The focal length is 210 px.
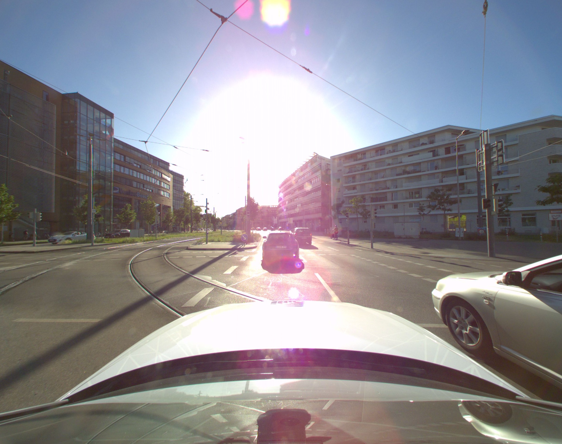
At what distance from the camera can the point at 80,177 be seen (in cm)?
4352

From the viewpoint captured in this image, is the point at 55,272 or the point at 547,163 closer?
the point at 55,272

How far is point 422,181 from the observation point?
4561cm

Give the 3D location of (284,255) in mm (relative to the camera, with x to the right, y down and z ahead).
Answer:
(-32, 1513, 9384)

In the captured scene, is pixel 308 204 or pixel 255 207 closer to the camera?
pixel 255 207

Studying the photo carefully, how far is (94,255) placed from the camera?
43.2ft

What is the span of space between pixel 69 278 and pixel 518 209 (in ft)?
180

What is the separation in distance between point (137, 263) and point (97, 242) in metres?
21.3

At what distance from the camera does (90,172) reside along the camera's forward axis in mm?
24320

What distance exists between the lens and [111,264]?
9314mm

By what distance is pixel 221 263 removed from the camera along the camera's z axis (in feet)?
29.7

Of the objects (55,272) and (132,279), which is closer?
(132,279)

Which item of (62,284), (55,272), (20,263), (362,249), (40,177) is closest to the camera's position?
(62,284)

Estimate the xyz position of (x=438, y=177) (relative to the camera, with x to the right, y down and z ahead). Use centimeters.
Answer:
(3161, -879, 4335)

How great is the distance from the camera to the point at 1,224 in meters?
25.1

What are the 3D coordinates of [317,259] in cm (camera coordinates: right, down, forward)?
(161, 190, 1045)

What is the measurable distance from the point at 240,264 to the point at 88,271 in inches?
213

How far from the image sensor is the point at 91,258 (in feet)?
38.9

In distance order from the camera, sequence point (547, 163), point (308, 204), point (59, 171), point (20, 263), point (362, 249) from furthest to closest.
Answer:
point (308, 204) > point (59, 171) > point (547, 163) > point (362, 249) > point (20, 263)

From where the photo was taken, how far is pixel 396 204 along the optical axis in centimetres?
4864

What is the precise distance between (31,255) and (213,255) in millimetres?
12566

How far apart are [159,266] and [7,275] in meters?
4.65

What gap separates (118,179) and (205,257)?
6154 centimetres
